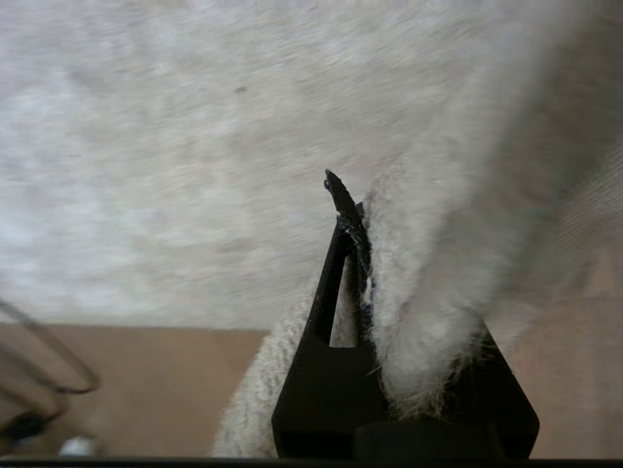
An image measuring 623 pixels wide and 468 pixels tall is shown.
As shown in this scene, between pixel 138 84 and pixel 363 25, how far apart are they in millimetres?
173

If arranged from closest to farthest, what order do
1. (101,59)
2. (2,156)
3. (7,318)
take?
(101,59) < (2,156) < (7,318)

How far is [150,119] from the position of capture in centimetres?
33.4

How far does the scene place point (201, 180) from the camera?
1.156 feet

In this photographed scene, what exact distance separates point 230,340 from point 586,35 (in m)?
0.43

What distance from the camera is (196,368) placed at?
0.55 m

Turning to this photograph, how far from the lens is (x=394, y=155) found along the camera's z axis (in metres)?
0.28

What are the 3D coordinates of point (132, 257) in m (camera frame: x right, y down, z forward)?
(-0.179, 0.024, 0.441)

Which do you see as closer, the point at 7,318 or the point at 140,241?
the point at 140,241

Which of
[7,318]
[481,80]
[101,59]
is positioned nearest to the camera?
[481,80]

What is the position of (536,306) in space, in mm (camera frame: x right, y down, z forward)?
(188, 61, 336)

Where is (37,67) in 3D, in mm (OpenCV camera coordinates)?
(-209, -127, 343)

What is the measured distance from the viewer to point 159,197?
38.0 cm

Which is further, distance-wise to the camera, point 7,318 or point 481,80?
point 7,318

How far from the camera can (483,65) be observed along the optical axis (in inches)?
8.98

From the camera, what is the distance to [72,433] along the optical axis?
34.74 inches

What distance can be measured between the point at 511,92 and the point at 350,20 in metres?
0.10

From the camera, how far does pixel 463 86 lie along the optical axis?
24.0 centimetres

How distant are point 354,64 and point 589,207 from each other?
0.18m

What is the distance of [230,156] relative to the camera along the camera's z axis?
32.9cm

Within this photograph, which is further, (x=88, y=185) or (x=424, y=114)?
(x=88, y=185)

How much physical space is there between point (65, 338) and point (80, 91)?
1.443 feet

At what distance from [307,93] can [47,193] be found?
0.30 metres
